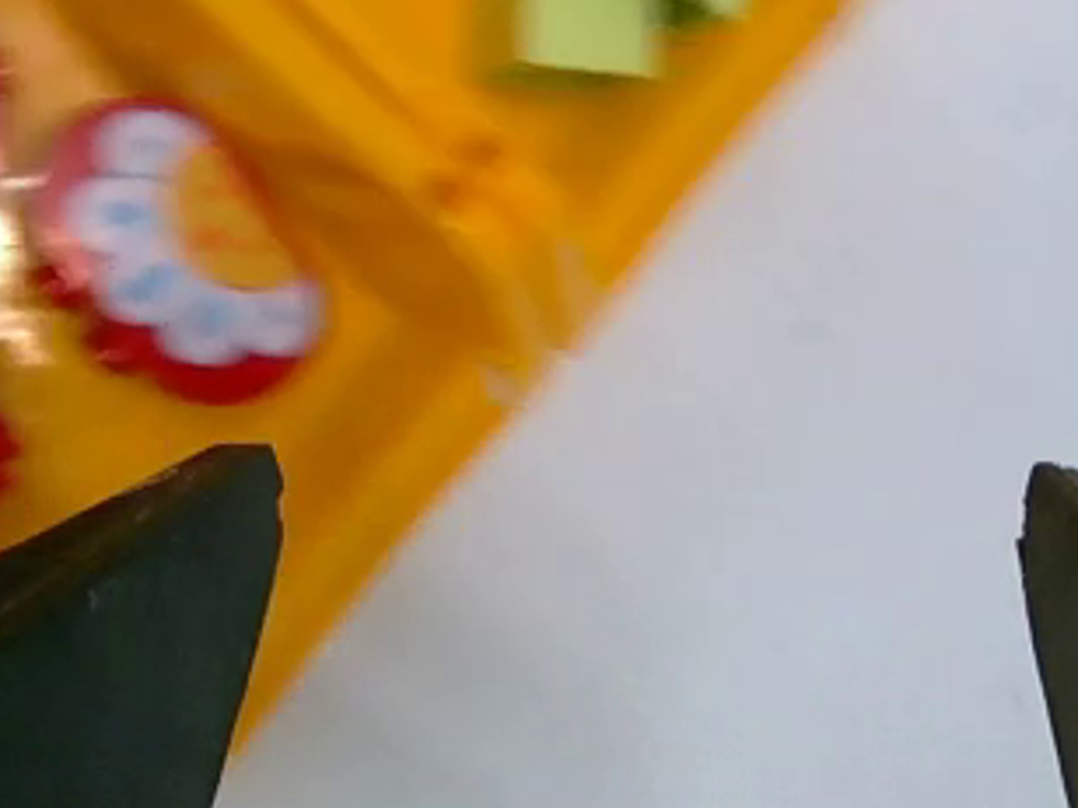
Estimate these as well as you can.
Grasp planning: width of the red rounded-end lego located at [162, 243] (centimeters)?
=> roughly 4.0cm
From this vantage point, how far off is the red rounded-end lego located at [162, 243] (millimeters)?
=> The red rounded-end lego located at [162, 243] sits about 256mm away.
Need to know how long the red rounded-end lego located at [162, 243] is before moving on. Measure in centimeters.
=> 6.1cm or so.
